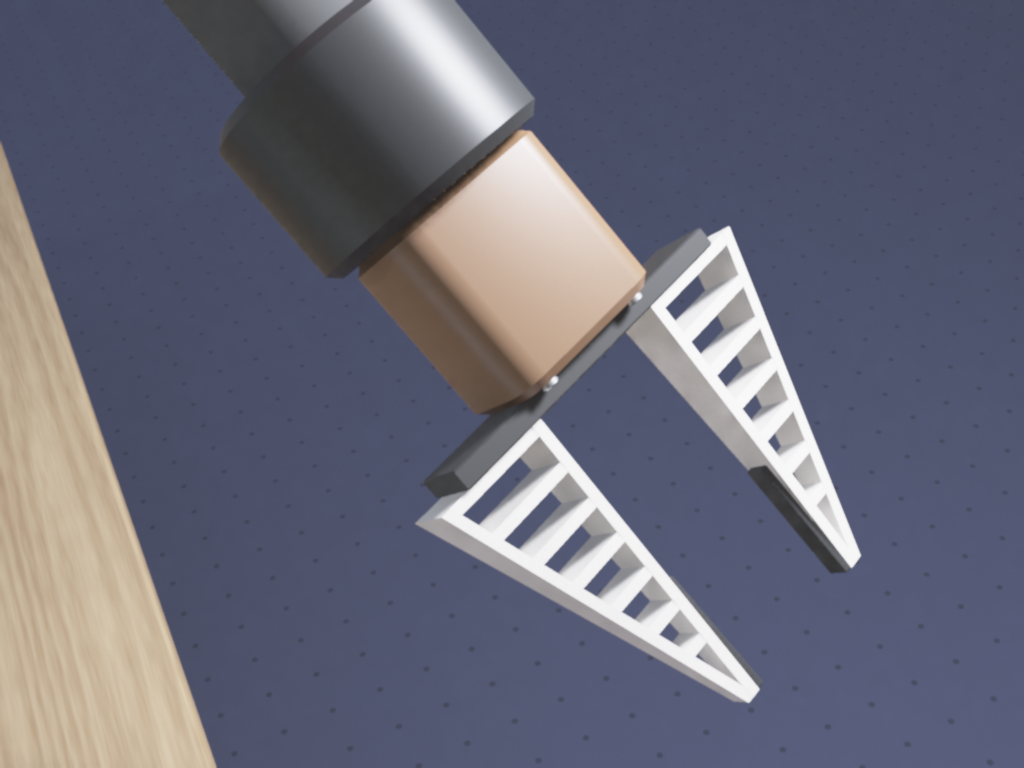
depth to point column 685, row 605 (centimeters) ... 31.5
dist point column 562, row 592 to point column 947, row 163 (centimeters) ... 184.4
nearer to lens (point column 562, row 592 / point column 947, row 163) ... point column 562, row 592
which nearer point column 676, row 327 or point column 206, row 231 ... point column 676, row 327
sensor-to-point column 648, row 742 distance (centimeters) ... 118.1
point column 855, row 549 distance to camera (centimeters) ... 34.3
